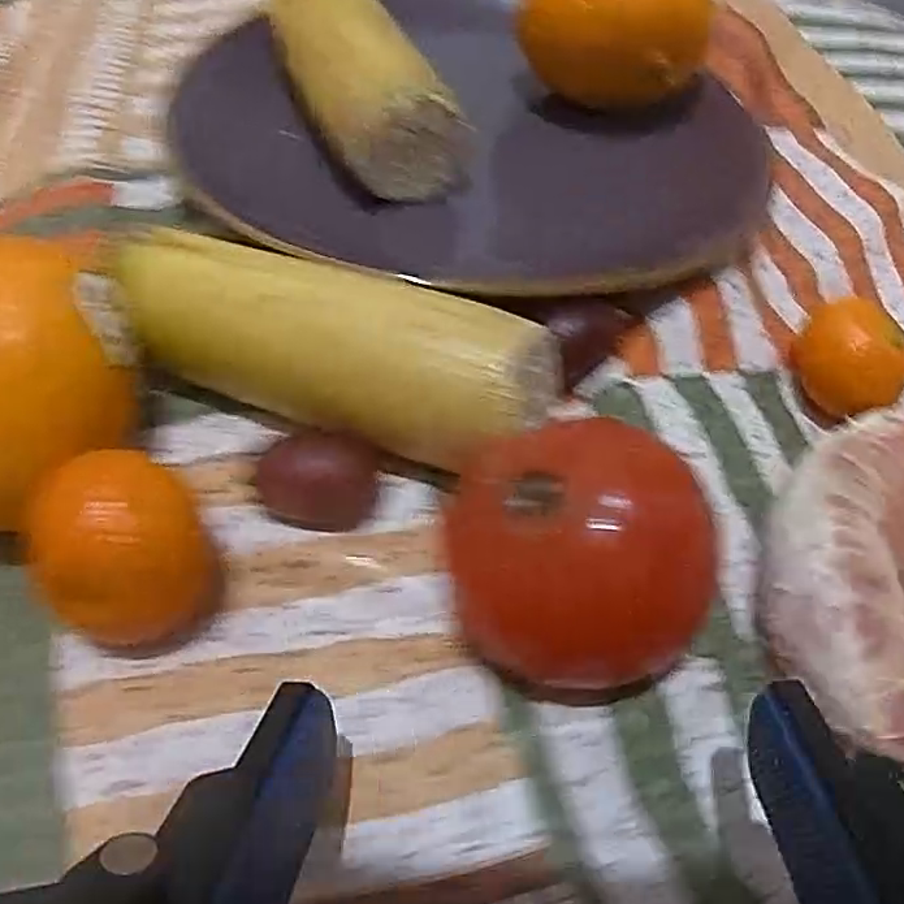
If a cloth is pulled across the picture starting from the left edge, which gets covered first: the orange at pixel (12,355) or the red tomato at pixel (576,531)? the orange
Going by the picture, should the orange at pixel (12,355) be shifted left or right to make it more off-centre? left
